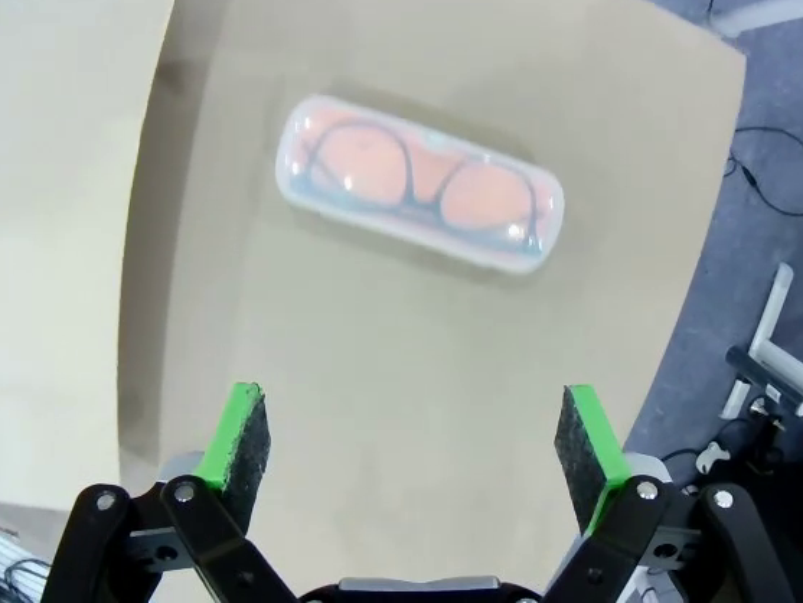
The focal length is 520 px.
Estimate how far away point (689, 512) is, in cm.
8.5
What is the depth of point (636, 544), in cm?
7.6
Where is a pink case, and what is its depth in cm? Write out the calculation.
Pixel: (420, 205)
Edges: (279, 140), (559, 230)
Span in pixels = sqrt((559 - 279)^2 + (230 - 140)^2) = 294 px
Actual span: about 17.2 cm
Depth = focal length * actual span / span in pixels = 520 * 17.2 / 294 = 30.4 cm
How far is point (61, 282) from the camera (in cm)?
24.1
